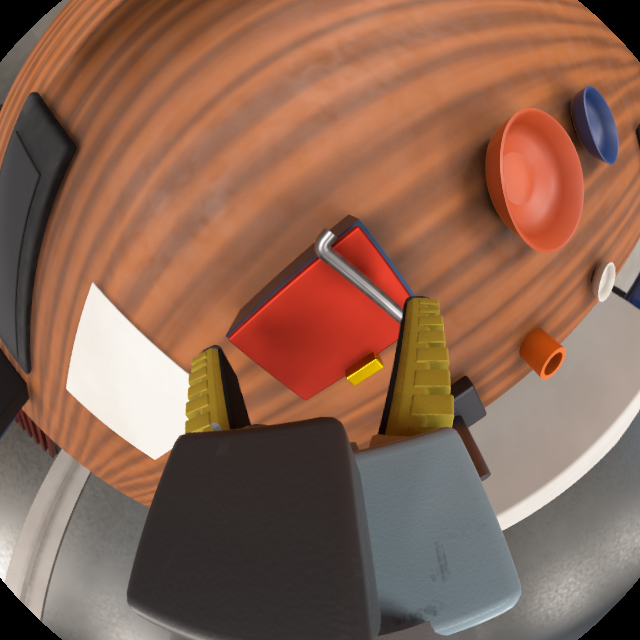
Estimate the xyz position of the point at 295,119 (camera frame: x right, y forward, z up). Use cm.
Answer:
(-2.1, 16.0, 16.8)

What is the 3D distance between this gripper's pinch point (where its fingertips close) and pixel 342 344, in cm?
5.9

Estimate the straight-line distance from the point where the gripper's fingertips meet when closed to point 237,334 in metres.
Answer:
0.08

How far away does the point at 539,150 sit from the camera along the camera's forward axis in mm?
143

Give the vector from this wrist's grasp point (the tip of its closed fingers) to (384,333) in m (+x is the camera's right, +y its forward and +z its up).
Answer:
(0.055, 0.051, 0.002)

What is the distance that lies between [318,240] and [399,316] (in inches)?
2.94

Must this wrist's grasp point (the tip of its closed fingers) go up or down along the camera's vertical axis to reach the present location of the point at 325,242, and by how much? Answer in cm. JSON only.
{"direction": "up", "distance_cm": 5.8}

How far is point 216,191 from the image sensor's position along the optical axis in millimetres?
186

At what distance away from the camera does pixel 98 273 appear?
21.0cm

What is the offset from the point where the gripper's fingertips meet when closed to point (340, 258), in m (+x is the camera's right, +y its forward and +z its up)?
(0.016, 0.003, 0.050)

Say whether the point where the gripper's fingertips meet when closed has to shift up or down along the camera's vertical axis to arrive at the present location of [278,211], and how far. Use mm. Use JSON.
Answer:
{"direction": "up", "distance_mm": 107}

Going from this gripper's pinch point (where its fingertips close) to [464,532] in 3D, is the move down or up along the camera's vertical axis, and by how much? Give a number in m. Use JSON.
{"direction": "down", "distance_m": 0.023}

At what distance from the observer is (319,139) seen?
0.17 meters

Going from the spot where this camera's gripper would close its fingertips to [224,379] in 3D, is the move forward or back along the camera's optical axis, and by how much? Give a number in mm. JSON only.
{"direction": "back", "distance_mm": 33}

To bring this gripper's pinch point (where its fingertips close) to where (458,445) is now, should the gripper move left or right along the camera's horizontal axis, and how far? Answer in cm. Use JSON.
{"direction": "right", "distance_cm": 3.3}

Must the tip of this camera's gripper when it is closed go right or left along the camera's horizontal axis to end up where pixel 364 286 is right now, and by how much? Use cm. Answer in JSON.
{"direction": "right", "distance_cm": 3.2}

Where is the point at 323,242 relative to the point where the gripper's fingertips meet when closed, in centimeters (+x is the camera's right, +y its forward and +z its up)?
(0.6, -0.3, 5.8)

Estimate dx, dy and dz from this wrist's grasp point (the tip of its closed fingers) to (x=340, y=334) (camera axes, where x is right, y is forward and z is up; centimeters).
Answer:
(2.0, 5.0, 0.2)
